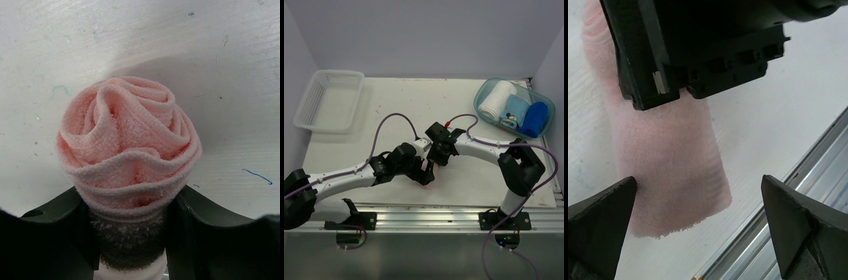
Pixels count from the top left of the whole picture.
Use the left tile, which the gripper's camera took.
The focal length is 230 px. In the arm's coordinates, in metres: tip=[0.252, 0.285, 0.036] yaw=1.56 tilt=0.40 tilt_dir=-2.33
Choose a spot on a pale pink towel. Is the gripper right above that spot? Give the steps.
Pale pink towel: pixel (128, 134)
Where the gripper would land: (144, 147)
Offset right in the image ≈ 0.009 m (measured parallel to the ground, though from here the point appears left of the landing spot)
Offset up in the image ≈ 0.051 m
Image right, in the arm's axes = (cos(yaw), sin(yaw)) = (cos(1.56), sin(1.56)) = (0.011, 1.000)
Image up, in the arm's axes = (-sin(yaw), cos(yaw)) = (-1.000, 0.011)
Move = offset right × image right + offset up × image up = 0.009 × (0.011, 1.000) + 0.051 × (-1.000, 0.011) = (-0.051, 0.010) m
Target = tip + move = (0.252, 0.285) + (-0.051, 0.010) = (0.201, 0.295) m
Length of the move = √((-0.051)² + 0.010²) = 0.052 m
Lined up (within 0.02 m)? 0.052 ≥ 0.02, so no
